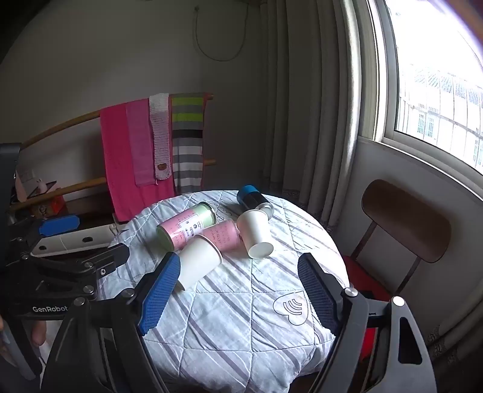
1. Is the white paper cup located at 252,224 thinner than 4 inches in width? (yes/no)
Yes
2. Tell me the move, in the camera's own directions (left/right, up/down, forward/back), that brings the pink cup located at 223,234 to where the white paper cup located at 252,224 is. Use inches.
Right: 2 inches, up: 1 inch and forward: 0 inches
